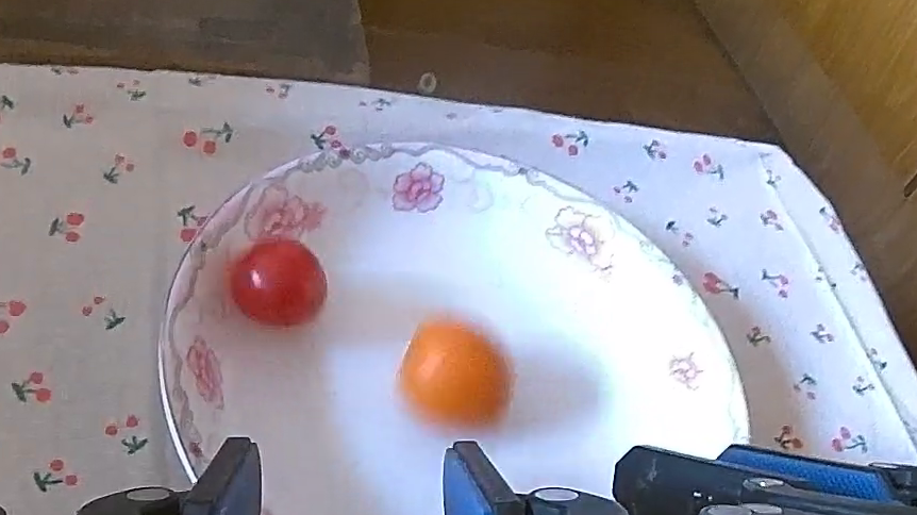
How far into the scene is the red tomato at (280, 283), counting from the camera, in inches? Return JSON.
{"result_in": 9.7}
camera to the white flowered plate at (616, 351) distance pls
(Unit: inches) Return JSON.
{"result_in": 10.8}
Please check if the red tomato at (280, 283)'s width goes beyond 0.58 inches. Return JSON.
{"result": true}
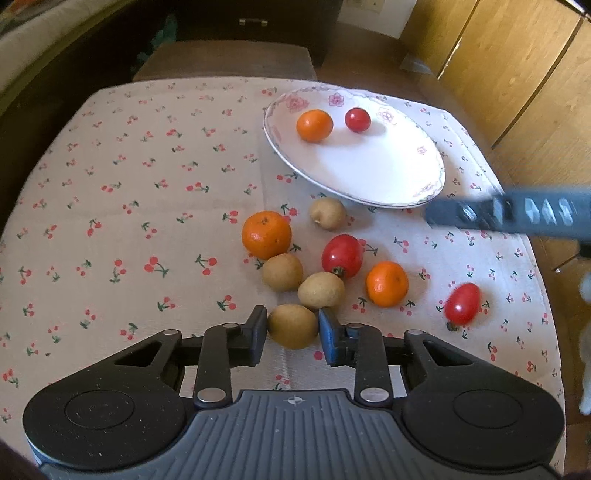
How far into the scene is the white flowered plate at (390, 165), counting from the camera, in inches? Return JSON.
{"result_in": 10.7}
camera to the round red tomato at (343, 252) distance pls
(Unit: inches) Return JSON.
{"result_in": 7.4}
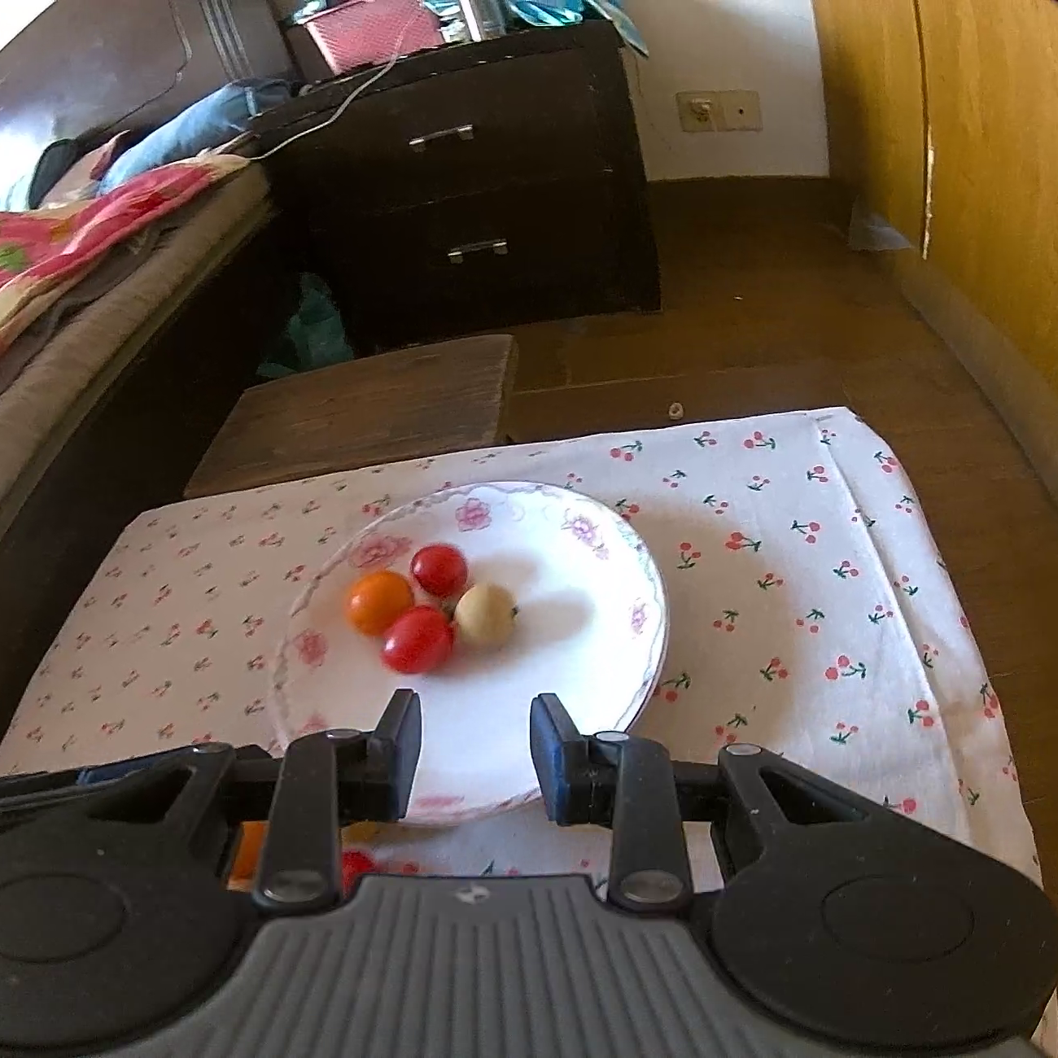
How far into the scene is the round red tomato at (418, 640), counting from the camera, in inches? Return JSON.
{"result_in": 10.9}
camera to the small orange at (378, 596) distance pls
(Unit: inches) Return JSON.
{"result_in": 11.6}
